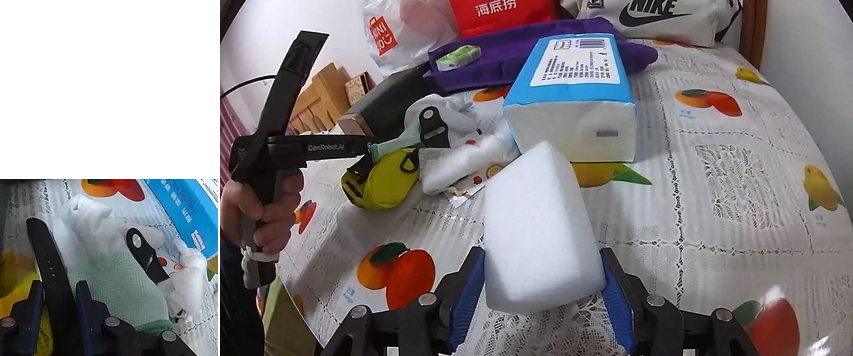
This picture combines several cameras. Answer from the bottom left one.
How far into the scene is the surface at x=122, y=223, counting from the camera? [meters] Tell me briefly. The camera is separated from the surface at x=122, y=223 by 0.143 m.
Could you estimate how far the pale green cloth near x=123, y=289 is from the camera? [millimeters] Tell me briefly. The distance between the lens and the pale green cloth near x=123, y=289 is 123 mm.
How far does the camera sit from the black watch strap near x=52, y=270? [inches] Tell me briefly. The black watch strap near x=52, y=270 appears at a camera distance of 5.1 in.
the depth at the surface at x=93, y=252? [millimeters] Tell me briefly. The depth of the surface at x=93, y=252 is 131 mm.
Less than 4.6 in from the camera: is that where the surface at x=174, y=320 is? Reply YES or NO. NO.
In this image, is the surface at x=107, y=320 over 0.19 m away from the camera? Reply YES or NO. NO.
